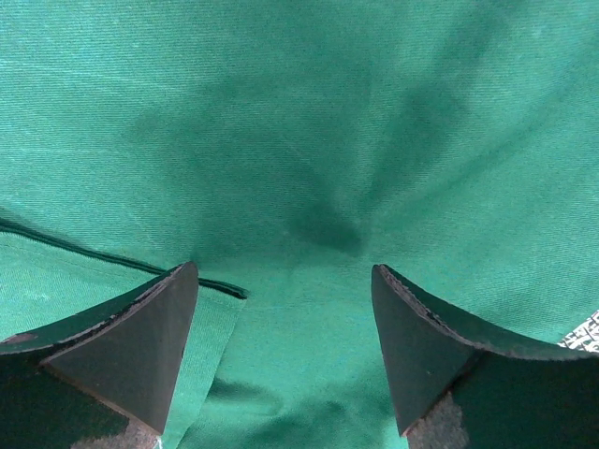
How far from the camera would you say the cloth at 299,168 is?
The cloth at 299,168 sits about 13.4 cm away.
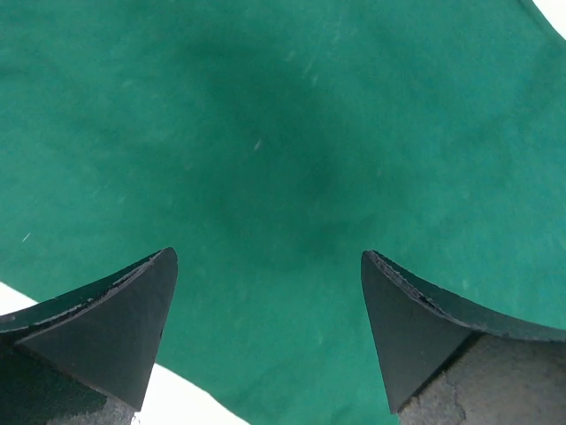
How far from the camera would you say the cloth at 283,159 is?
The cloth at 283,159 sits about 18.4 cm away.
